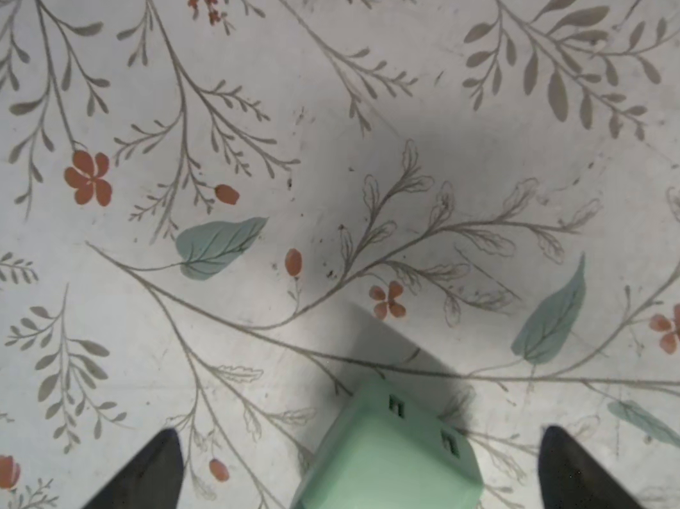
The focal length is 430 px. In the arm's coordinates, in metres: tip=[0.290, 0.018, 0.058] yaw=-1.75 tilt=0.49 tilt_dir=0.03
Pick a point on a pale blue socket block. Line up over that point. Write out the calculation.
Pale blue socket block: at (386, 499)
Going straight down, the gripper lands at: (364, 406)
Offset right in the image ≈ 0.006 m
Offset up in the image ≈ -0.021 m
Image right, in the arm's axes = (cos(yaw), sin(yaw)) = (cos(-1.75), sin(-1.75)) = (-0.178, -0.984)
Image up, in the arm's axes = (-sin(yaw), cos(yaw)) = (0.984, -0.178)
Move = offset right * image right + offset up * image up = 0.006 * (-0.178, -0.984) + (-0.021) * (0.984, -0.178) = (-0.022, -0.002) m
Target = tip + move = (0.290, 0.018) + (-0.022, -0.002) = (0.268, 0.016) m
Length of the move = sqrt((-0.022)^2 + (-0.002)^2) = 0.022 m
Lined up before the move (within 0.02 m)? 0.022 >= 0.02, so no
